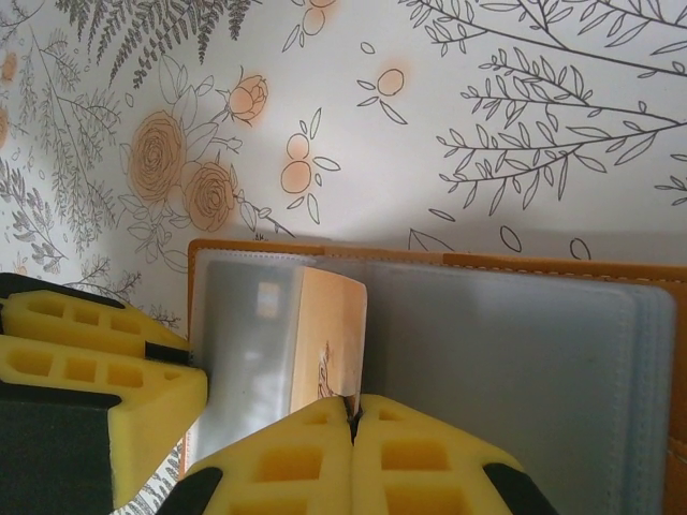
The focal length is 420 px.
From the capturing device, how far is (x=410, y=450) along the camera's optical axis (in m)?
0.071

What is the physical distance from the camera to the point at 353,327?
0.334 ft

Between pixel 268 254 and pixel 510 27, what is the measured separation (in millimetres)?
94

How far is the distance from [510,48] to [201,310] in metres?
0.124

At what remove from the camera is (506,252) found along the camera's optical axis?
10.4 cm

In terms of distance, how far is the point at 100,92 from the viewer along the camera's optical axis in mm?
207

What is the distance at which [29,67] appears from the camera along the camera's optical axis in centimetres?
25.1

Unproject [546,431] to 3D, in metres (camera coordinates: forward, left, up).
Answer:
(0.089, -0.043, -0.038)

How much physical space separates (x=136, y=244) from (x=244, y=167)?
0.234 ft

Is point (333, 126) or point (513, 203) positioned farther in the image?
point (333, 126)

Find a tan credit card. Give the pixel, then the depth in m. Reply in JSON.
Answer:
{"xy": [327, 333], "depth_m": 0.112}

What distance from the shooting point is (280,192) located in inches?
5.64

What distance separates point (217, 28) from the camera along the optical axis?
0.534 ft

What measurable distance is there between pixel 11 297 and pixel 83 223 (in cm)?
9.5

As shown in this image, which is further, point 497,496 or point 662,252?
point 662,252

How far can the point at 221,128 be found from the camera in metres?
0.160

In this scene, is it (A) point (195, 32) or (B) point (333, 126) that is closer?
(B) point (333, 126)

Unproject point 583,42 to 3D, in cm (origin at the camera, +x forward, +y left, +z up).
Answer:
(9.6, -5.5, 5.0)
